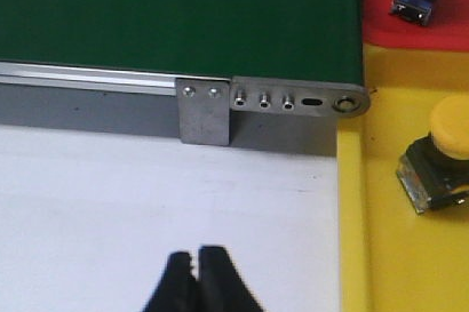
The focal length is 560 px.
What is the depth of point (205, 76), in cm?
33.2
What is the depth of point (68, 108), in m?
0.412
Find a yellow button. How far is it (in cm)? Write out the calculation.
Pixel: (466, 125)
Opposite edges: (467, 95), (467, 159)
Size in the image = 159 - 95 = 64 px
Real size ~ 3.6 cm
Depth = focal length * real size / size in the image = 560 * 3.6 / 64 = 31.5 cm
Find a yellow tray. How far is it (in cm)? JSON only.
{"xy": [453, 289], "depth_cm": 32.5}
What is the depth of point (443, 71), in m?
0.393
